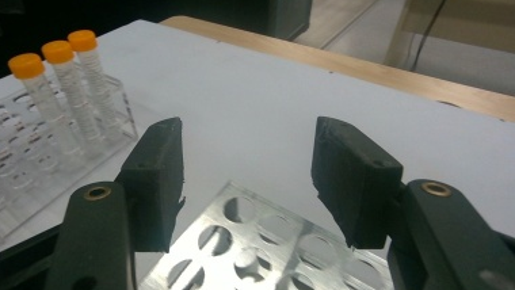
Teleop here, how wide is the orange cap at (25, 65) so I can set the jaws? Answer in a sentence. The orange cap at (25, 65) has a width of 2.1cm.
